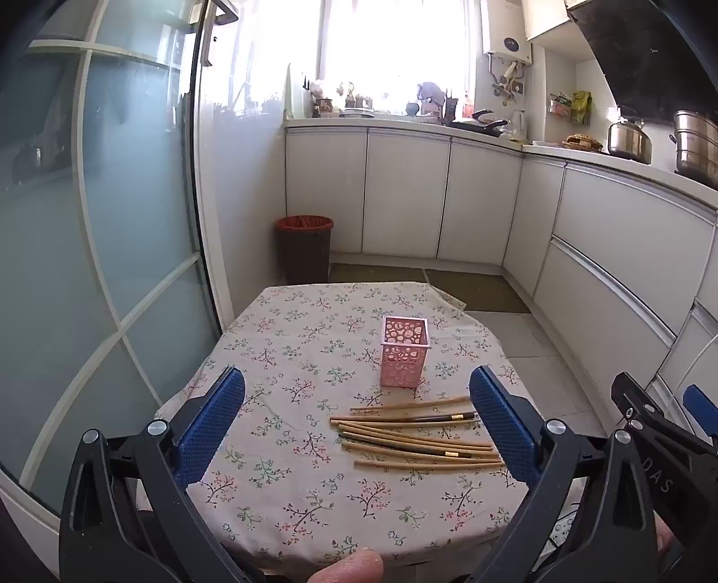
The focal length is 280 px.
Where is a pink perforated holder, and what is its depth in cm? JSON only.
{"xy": [404, 345], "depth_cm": 40.9}
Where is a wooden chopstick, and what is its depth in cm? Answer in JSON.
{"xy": [357, 462], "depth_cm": 32.9}
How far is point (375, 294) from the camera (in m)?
0.716
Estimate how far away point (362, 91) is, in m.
1.519
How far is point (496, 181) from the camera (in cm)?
120.3
